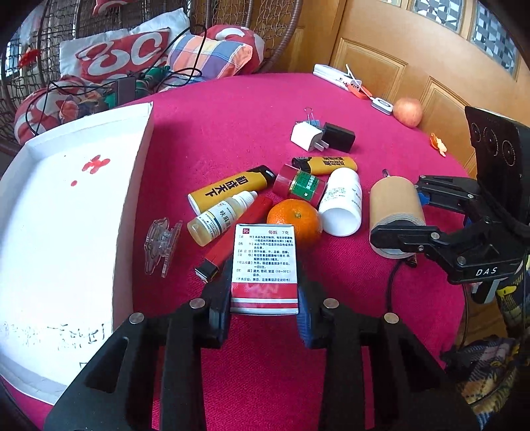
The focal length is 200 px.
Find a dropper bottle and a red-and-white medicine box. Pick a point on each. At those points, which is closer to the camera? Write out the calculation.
Dropper bottle: pixel (222, 217), depth: about 14.1 cm
Red-and-white medicine box: pixel (264, 265), depth: about 9.6 cm
Comparison: 9.6 < 14.1
Closer to the camera: red-and-white medicine box
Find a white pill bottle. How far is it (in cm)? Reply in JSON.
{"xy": [341, 202], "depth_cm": 14.3}
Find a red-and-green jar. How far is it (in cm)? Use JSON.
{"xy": [297, 183], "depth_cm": 16.3}
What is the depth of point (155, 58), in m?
0.493
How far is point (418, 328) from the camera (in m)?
0.119
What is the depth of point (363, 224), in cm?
17.9
